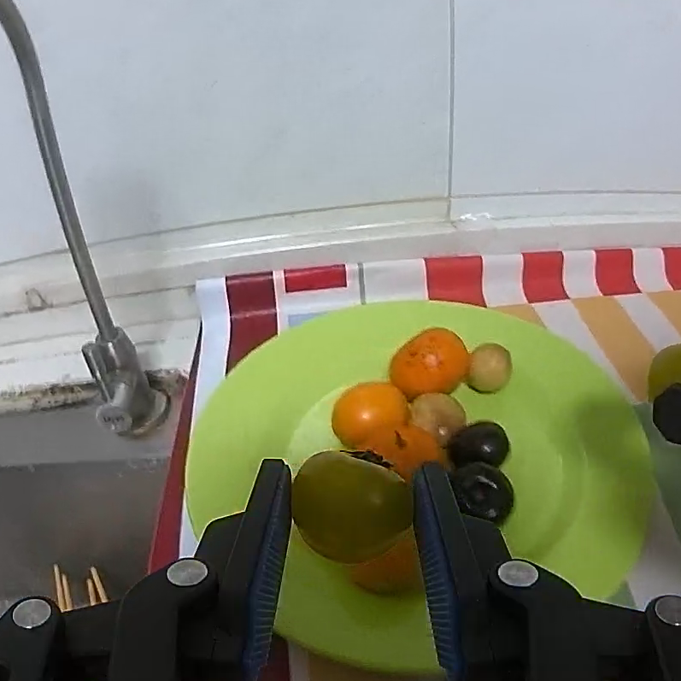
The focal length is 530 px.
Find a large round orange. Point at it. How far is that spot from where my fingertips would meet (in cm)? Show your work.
Where the fingertips would meet: pixel (350, 478), depth ≈ 13.1 cm
Large round orange: pixel (431, 361), depth ≈ 25.8 cm
Forward = object depth − fingertip depth = 25.8 − 13.1 = 12.7 cm
Right of the fingertips ≈ 4.0 cm
Down from the fingertips ≈ -2.5 cm
Straight-line distance = √(forward² + right² + down²) = √(12.7² + 4.0² + (-2.5)²) = 13.5 cm
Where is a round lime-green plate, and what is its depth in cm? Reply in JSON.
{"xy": [578, 465], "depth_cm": 23.2}
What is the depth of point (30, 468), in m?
0.278
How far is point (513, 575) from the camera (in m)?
0.076
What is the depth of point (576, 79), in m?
0.307
